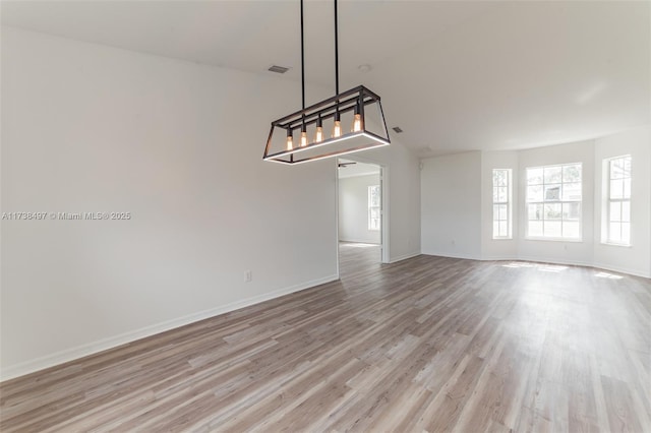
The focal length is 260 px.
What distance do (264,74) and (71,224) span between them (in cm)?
294

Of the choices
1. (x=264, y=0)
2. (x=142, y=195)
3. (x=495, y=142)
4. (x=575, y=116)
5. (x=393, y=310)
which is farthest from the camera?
(x=495, y=142)

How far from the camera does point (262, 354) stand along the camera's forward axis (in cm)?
252

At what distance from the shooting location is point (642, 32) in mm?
2820

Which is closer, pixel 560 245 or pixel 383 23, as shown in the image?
pixel 383 23

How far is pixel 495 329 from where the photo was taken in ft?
9.56

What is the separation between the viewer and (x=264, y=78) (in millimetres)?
3852

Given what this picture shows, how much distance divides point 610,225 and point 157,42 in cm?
851

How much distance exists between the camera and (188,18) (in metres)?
2.53

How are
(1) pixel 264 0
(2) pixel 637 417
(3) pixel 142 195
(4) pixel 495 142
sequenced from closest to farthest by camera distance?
1. (2) pixel 637 417
2. (1) pixel 264 0
3. (3) pixel 142 195
4. (4) pixel 495 142

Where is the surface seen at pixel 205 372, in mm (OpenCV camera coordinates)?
(-1031, 1347, 2260)

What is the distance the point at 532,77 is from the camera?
146 inches

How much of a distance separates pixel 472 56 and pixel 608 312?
376 centimetres

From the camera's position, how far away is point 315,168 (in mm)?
4566

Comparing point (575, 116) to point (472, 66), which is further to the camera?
point (575, 116)

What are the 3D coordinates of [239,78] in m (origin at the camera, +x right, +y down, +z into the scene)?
(-1.18, -1.89, 3.59)

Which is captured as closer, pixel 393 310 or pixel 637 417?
pixel 637 417

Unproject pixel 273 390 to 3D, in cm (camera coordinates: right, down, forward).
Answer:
(-40, 134, 202)

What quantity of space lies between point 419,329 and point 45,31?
15.4ft

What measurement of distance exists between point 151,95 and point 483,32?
12.9 feet

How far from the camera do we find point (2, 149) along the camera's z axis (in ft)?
7.32

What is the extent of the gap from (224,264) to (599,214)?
7.55m

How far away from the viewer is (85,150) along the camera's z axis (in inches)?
102
